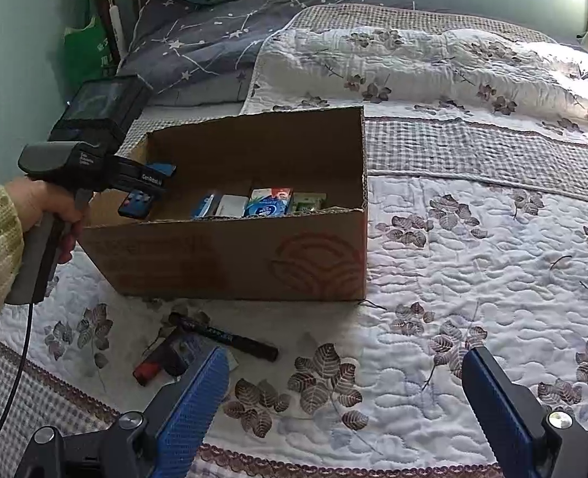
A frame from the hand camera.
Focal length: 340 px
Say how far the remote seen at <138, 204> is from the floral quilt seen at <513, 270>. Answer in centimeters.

Close to 43.9 cm.

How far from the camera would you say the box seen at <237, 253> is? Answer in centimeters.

I'd say 31.5 cm.

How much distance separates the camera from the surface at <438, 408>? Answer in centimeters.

Roughly 25.4 cm.

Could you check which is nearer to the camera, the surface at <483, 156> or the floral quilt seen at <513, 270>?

The floral quilt seen at <513, 270> is closest.

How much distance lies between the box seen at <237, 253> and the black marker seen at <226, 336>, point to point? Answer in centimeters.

Best guess: 8.7 cm.

